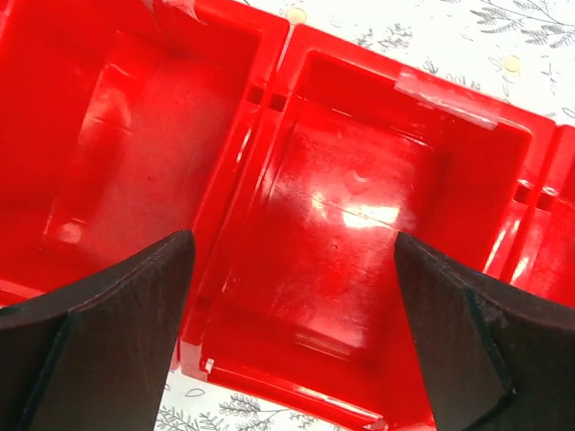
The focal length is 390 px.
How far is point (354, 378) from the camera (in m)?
0.22
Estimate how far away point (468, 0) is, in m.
0.24
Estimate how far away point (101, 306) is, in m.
0.08
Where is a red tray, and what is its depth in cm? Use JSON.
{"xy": [144, 121], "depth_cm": 23.9}
